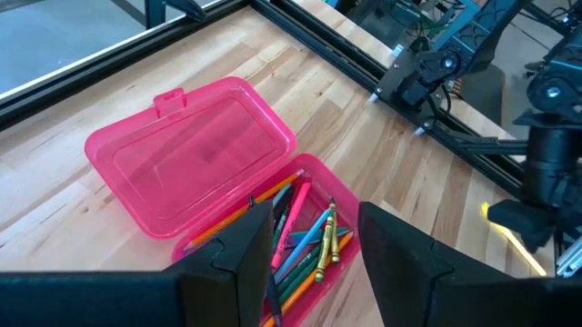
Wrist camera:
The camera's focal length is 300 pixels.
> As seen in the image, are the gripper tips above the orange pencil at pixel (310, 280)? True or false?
True
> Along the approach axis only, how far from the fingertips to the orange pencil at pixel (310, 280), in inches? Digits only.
6.8
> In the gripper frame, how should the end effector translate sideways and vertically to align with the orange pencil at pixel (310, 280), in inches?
right: 0.4; down: 7.1
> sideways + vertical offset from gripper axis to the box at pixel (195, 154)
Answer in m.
left: 0.137; down: 0.061
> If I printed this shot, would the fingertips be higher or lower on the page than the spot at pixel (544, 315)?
Higher
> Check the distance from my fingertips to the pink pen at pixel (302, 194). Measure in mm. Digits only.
280
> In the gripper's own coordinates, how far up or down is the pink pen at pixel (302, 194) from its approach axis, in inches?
down: 4.5
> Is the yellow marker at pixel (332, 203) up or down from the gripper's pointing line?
down
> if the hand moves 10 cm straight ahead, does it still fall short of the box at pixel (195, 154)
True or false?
True
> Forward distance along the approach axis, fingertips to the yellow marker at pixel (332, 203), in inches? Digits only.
10.2
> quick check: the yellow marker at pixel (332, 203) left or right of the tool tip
right
